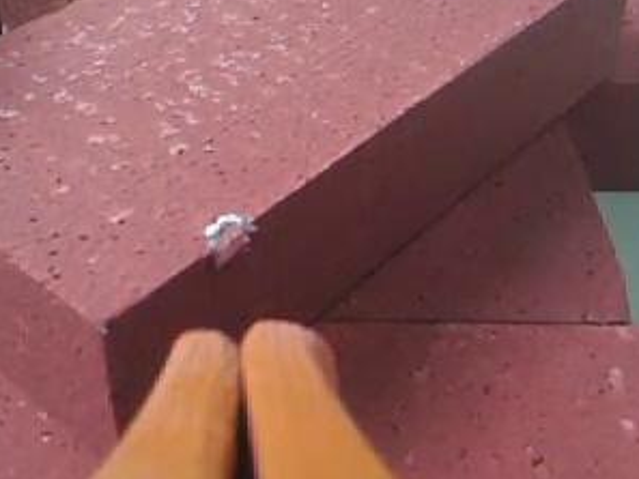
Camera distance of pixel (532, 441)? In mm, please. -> Close to 271 mm.
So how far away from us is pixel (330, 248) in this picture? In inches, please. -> Its depth is about 11.1 in.
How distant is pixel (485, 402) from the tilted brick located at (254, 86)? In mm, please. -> About 104 mm, straight-line.
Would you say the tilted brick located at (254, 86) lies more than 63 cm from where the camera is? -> No.
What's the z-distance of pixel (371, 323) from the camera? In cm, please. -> Roughly 29.7 cm from the viewpoint.
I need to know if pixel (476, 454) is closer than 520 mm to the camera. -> Yes.
